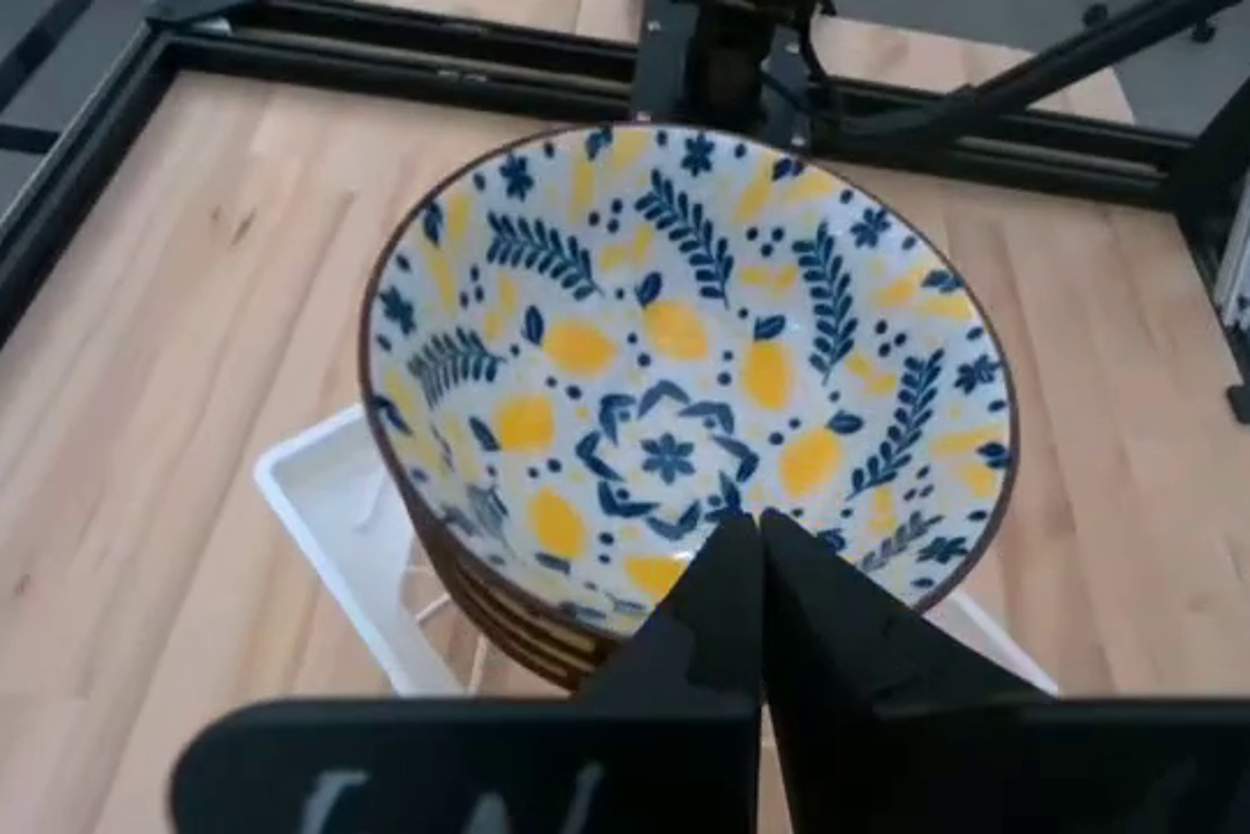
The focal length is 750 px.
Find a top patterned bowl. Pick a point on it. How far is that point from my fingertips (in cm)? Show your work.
Where the fingertips would meet: pixel (763, 556), depth: about 11.0 cm
Top patterned bowl: pixel (679, 346), depth: about 18.7 cm
Forward = object depth - fingertip depth = 18.7 - 11.0 = 7.7 cm
Right of the fingertips: about -1.4 cm
Down from the fingertips: about -3.9 cm
Distance = sqrt(forward^2 + right^2 + down^2) = sqrt(7.7^2 + (-1.4)^2 + (-3.9)^2) = 8.7 cm
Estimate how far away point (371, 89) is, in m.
0.506
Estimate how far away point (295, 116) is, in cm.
48.8
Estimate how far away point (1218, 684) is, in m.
0.380
